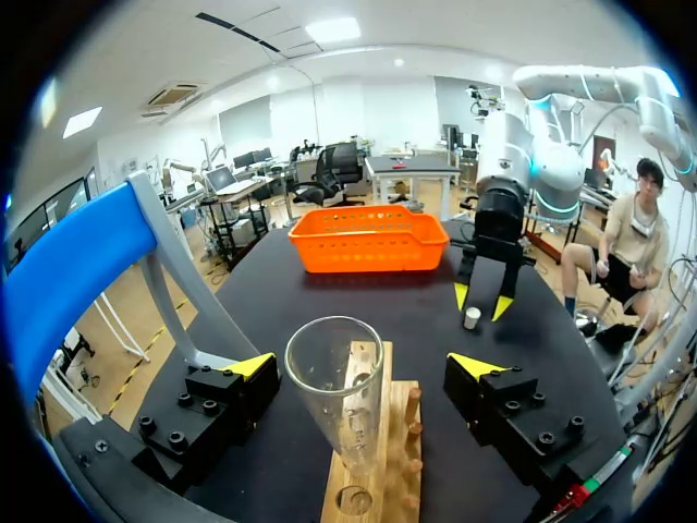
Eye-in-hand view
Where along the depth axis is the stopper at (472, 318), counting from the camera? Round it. Somewhere near 29 centimeters.
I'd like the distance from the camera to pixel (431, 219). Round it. About 48 centimeters from the camera.
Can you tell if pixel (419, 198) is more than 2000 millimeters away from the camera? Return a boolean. True
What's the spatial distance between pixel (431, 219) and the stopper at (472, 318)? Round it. They're about 27 centimeters apart.
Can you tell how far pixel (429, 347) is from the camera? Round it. 29 centimeters from the camera.
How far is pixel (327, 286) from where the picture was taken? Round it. Roughly 42 centimeters from the viewpoint.
